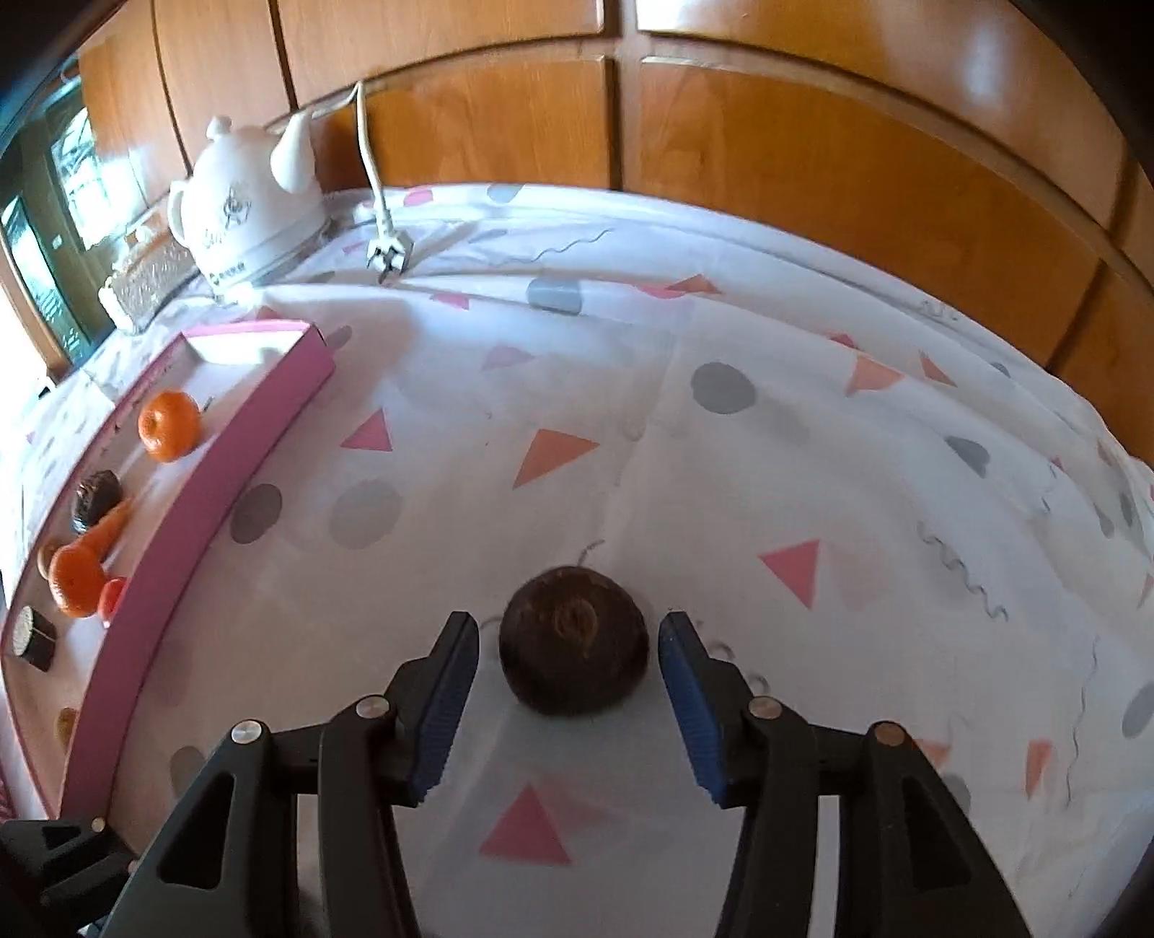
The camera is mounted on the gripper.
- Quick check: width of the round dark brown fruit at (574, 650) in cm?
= 4.2
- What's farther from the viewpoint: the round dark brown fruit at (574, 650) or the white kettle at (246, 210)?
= white kettle
